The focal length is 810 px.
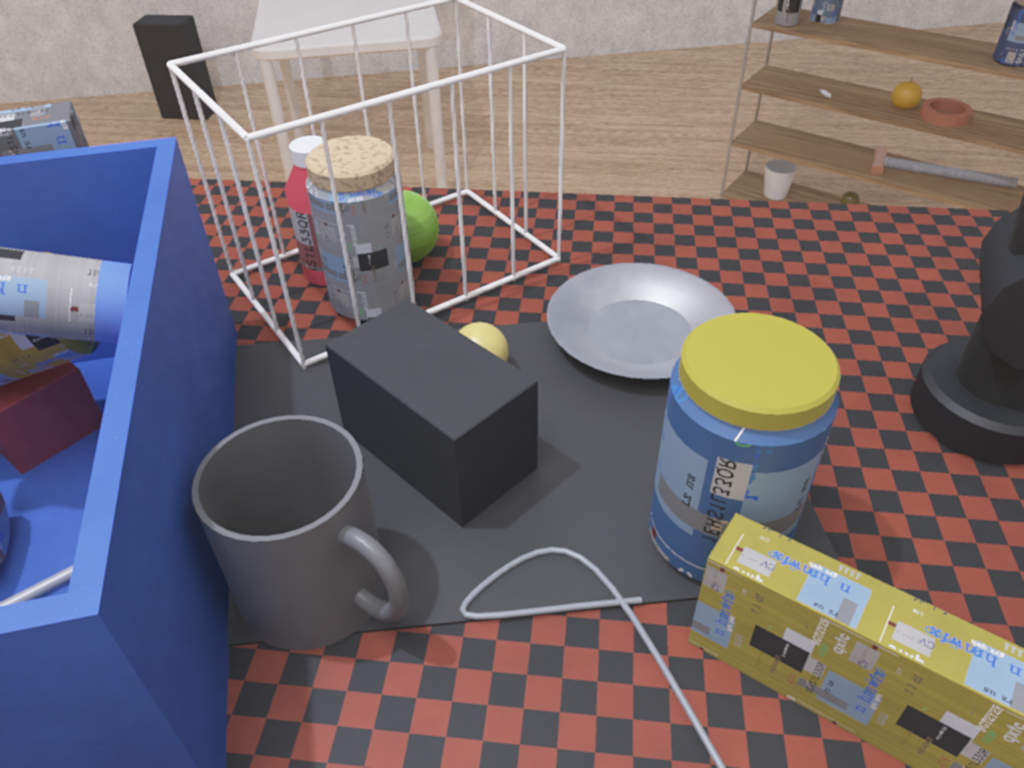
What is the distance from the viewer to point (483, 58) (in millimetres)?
2940

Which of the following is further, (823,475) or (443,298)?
(443,298)

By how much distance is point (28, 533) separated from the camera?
1.682 feet

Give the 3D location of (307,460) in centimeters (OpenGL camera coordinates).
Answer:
(-11.8, -4.4, -46.7)

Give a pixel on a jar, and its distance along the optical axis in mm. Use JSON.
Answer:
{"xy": [360, 223], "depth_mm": 603}

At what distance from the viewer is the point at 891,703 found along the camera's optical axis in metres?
0.381

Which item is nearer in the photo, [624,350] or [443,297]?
[624,350]

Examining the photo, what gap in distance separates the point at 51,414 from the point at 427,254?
1.109 ft

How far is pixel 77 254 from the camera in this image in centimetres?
57.9

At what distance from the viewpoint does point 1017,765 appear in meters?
0.355

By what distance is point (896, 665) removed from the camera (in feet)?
1.195

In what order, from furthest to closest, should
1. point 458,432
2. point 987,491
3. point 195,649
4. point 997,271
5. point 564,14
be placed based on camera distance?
point 564,14
point 987,491
point 997,271
point 458,432
point 195,649

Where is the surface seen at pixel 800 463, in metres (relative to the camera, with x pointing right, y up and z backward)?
(0.144, -0.040, -0.404)

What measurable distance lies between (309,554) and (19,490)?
26.9 cm

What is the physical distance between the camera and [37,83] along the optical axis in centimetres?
274.5

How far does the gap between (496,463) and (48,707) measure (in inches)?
10.53

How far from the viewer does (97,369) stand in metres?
0.630

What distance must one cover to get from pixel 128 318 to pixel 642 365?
35.9 cm
